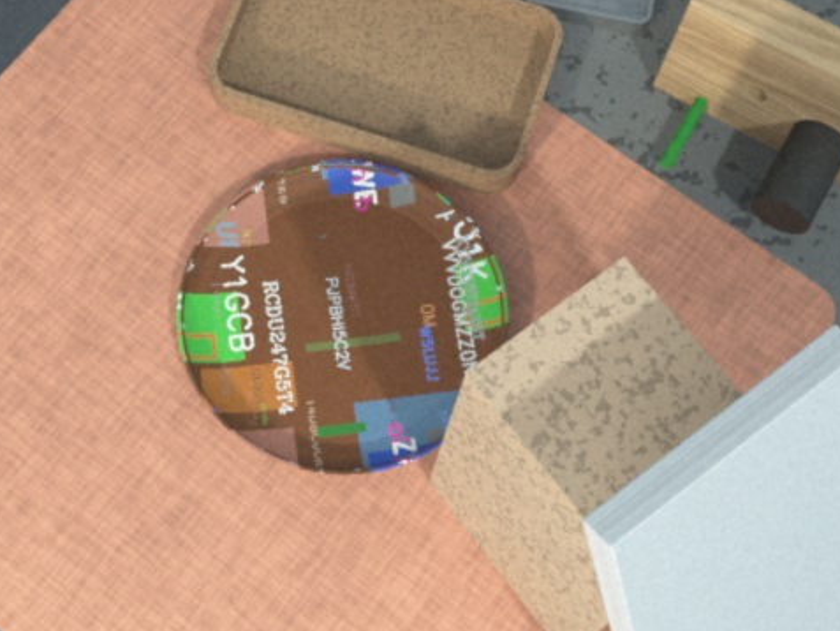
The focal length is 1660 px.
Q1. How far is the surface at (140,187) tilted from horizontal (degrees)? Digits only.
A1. 0

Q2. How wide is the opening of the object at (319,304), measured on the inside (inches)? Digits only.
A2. 5.9

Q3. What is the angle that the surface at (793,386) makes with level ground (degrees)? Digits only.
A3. 26

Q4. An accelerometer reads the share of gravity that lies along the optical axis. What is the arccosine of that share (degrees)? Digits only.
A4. 19

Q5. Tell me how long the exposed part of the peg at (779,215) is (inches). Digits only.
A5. 1.8

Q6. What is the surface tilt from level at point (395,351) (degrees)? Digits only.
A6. 0

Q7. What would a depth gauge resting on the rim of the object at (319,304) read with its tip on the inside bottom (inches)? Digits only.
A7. 0.3

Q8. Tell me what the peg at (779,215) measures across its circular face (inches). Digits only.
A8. 1.1

